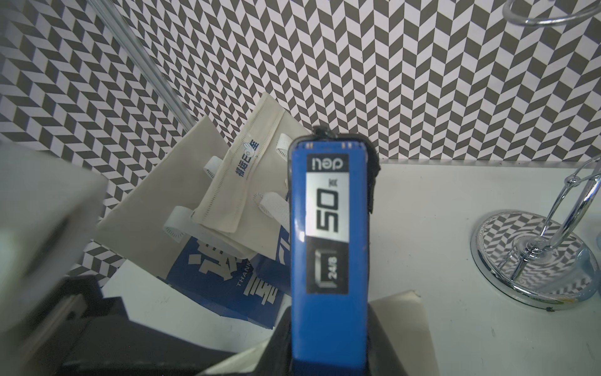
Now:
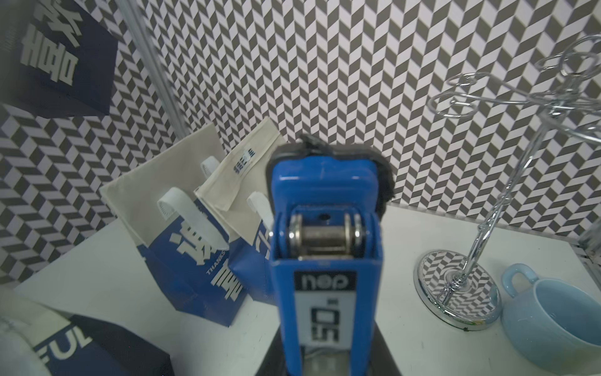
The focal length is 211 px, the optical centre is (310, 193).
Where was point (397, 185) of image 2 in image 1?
[435, 140]
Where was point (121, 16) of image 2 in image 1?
[93, 11]
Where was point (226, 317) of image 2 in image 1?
[267, 321]
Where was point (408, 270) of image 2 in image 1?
[464, 241]
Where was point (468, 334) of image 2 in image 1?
[553, 315]
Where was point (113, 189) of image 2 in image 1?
[106, 230]
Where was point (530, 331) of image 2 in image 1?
out of view
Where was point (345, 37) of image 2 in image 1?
out of view
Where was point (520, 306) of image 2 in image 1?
out of view
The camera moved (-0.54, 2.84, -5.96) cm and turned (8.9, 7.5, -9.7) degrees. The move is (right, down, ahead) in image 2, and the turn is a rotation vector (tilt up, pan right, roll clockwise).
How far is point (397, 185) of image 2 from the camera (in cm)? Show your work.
Match in image 1: (435, 140)
Lens distortion: small
Corrected for the turn = (435, 140) rotated by (-8.9, -7.5, 9.7) degrees = (402, 194)
Disparity in y = 194 − 185 = 9 px, too small to triangulate
Estimated depth ≈ 56.4 cm
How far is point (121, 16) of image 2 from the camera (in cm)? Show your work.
Match in image 1: (93, 11)
Lens distortion: small, but non-square pixels can throw off triangulation
Estimated depth ≈ 52.9 cm
